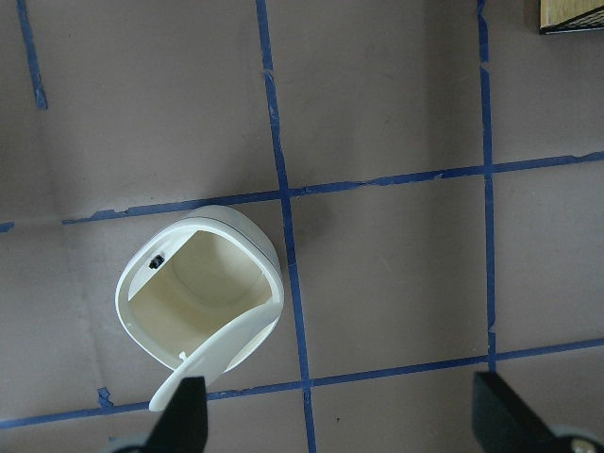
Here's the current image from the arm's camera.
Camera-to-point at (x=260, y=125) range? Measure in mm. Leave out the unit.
478
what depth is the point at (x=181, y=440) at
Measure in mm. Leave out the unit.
117
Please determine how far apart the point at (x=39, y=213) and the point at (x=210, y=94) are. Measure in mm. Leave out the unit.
231
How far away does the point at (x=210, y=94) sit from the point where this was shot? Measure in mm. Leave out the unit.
468
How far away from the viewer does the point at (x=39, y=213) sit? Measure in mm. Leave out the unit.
483
